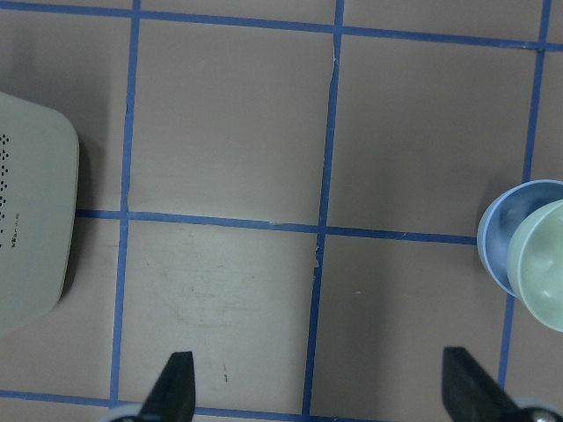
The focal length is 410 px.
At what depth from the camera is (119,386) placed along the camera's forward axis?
19.97 inches

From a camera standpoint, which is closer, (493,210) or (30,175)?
(30,175)

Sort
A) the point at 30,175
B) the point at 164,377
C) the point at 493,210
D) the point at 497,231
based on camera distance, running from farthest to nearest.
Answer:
the point at 497,231
the point at 493,210
the point at 30,175
the point at 164,377

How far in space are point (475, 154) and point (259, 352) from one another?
0.358 metres

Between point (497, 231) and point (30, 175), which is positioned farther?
point (497, 231)

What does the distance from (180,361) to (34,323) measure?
1.536 ft

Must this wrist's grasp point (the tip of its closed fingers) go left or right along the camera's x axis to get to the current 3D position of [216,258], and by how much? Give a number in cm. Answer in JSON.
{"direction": "left", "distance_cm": 9.6}

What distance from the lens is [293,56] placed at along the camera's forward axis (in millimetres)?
483

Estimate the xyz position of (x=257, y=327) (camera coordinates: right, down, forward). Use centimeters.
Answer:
(-3.5, 14.5, 50.3)

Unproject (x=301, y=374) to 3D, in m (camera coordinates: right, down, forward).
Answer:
(0.020, 0.205, 0.506)

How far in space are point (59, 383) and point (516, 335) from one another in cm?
57.4

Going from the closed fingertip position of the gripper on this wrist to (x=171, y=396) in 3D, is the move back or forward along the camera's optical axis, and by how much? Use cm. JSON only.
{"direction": "back", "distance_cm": 4.3}

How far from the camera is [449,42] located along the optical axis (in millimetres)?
482

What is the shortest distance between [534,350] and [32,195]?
0.601 metres

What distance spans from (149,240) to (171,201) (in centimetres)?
5.5

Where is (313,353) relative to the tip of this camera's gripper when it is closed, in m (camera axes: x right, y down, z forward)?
(0.023, 0.120, 0.344)

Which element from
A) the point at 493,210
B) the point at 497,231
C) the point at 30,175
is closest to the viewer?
the point at 30,175

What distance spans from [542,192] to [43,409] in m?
0.659

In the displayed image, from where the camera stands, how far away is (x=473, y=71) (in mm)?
485

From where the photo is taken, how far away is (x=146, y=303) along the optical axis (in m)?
0.501

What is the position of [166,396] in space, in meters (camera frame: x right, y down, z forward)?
(-0.034, 0.053, 0.115)

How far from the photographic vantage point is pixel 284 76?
1.590ft

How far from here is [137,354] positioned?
1.656 ft

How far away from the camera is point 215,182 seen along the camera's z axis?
492mm

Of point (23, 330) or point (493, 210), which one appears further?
point (23, 330)

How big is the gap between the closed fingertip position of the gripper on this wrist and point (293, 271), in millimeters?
339

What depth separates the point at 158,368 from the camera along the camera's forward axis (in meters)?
0.506
